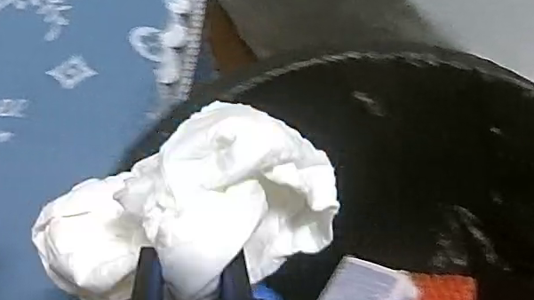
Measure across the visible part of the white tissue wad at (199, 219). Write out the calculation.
True span ≈ 6.9 cm
Endpoints: (81, 299), (312, 145)
Span in the image = √((312 − 81)² + (299 − 145)²) = 278 px
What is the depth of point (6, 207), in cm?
32.2
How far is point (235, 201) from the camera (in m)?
0.120
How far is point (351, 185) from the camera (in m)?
0.375
